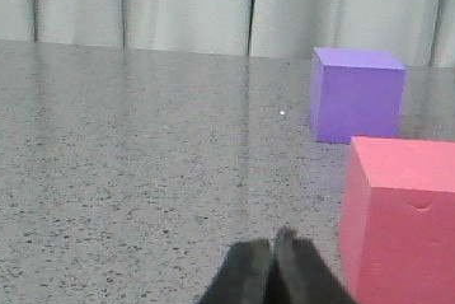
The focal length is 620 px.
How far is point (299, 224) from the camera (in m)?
0.349
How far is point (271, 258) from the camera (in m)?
0.105
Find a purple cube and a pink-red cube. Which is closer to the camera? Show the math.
Purple cube: at (359, 83), depth ≈ 45.7 cm
Pink-red cube: at (426, 204), depth ≈ 26.2 cm
Comparison: 26.2 < 45.7
Closer to the camera: pink-red cube
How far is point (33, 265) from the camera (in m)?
0.293
